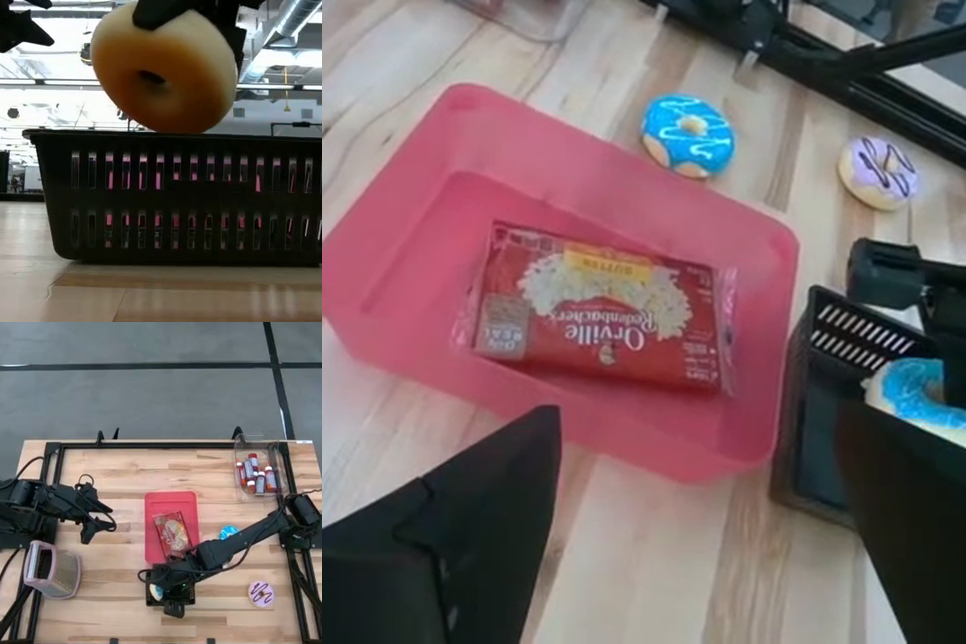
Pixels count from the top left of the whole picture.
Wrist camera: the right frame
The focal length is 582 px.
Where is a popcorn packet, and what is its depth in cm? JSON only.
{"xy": [597, 322], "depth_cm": 37.2}
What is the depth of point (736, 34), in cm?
61.7
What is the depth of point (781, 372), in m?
0.337
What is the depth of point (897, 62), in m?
0.601
